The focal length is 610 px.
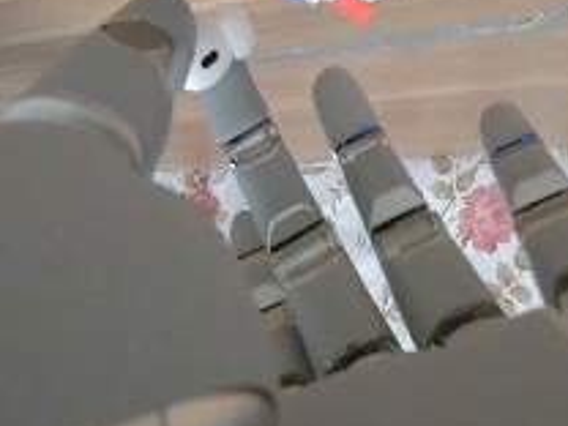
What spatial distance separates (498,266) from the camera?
60.6 centimetres

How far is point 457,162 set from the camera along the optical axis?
2.078ft

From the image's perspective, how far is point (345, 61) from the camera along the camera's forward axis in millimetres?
421

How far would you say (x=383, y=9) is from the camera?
35.2 centimetres

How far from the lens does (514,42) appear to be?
0.381m

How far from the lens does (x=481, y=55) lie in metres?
0.402

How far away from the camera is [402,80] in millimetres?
450
